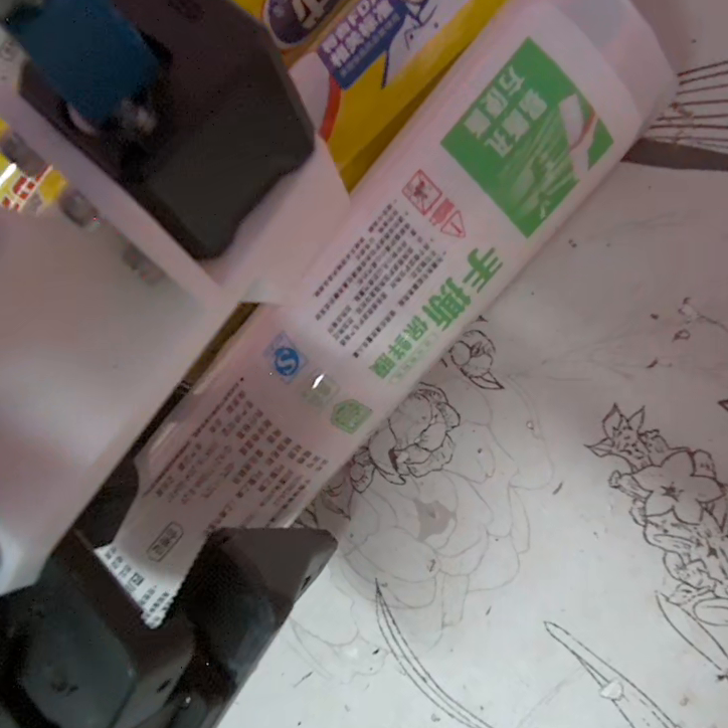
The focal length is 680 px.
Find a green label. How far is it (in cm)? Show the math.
Location: (526, 140)
Endpoints: (482, 91), (576, 185)
Apparent span = sqrt((576 - 482)^2 + (185 - 91)^2) = 133 px
Real span ≈ 3.1 cm
Distance = focal length * real span / apparent span = 680 * 3.1 / 133 = 15.8 cm
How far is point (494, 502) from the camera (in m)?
0.206
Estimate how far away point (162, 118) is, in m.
0.089
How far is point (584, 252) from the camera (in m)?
0.202
